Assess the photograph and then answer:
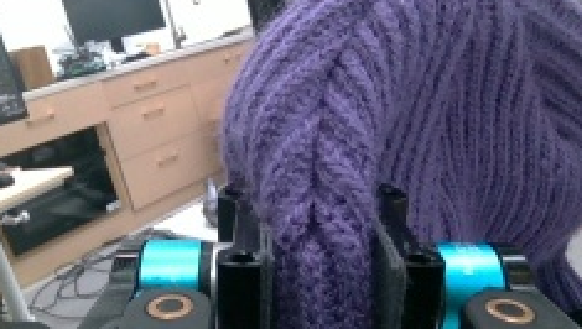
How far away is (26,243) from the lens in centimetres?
242.9

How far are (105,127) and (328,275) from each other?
280.3 centimetres

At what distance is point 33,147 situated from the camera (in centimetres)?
239.4

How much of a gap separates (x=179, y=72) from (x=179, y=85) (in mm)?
71

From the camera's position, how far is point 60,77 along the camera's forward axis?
105.32 inches

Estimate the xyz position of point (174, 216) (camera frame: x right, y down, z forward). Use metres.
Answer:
(-0.658, 0.295, 2.984)

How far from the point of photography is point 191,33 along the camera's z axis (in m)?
3.660

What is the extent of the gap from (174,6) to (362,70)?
12.136ft

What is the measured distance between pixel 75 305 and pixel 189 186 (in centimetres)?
111.4

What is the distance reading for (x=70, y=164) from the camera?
2.606 metres

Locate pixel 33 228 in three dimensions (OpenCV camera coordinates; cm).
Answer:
(-122.3, 30.5, 245.7)

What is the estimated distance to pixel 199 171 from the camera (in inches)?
124.58

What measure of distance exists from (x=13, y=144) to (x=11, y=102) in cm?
71.3

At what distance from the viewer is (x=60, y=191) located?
2567mm

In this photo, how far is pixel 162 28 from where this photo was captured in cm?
340.6

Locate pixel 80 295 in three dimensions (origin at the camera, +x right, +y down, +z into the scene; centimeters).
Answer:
(-90.9, 56.6, 223.1)

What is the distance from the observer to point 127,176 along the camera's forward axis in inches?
110.70
